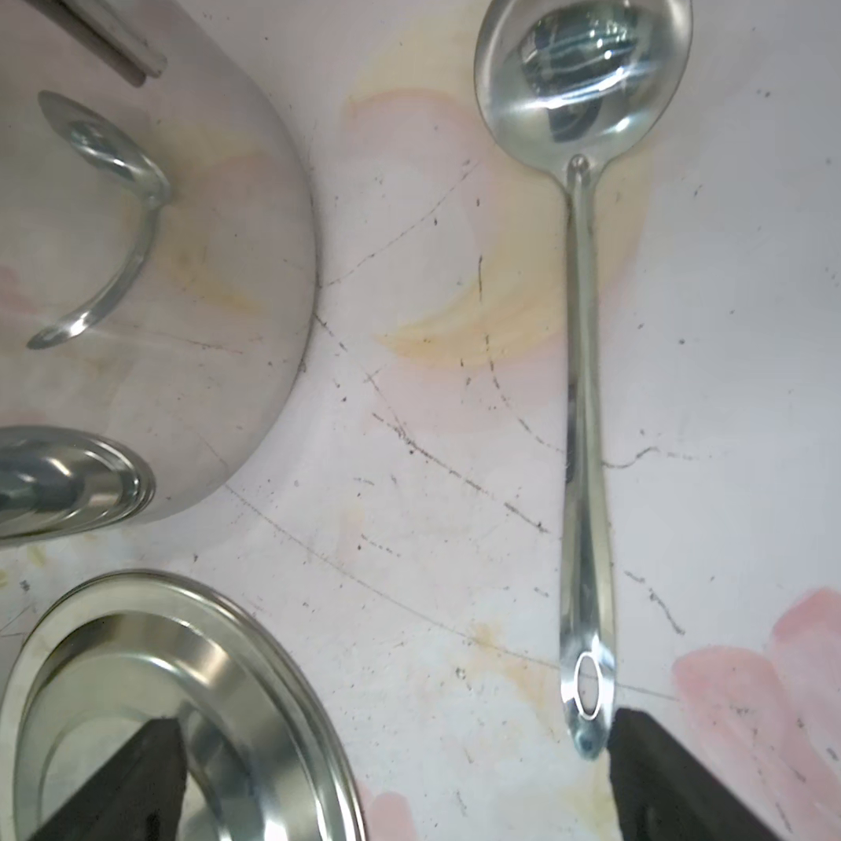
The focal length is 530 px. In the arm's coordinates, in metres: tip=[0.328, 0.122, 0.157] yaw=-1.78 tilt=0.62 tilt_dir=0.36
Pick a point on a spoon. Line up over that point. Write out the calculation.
Spoon: pixel (583, 47)
Going straight down, the gripper lands at: (511, 584)
Offset right in the picture ≈ 0.032 m
Offset up in the picture ≈ 0.182 m
Picture right, in the arm's axes = (cos(yaw), sin(yaw)) = (cos(-1.78), sin(-1.78)) = (-0.208, -0.978)
Picture up, in the arm's axes = (-sin(yaw), cos(yaw)) = (0.978, -0.208)
Move = offset right * picture right + offset up * picture up = 0.032 * (-0.208, -0.978) + 0.182 * (0.978, -0.208) = (0.171, -0.069) m
New position = tip + move = (0.328, 0.122) + (0.171, -0.069) = (0.499, 0.053) m
Distance to move = sqrt(0.171^2 + (-0.069)^2) = 0.184 m
Lined up already (within 0.02 m)? 0.184 >= 0.02, so no
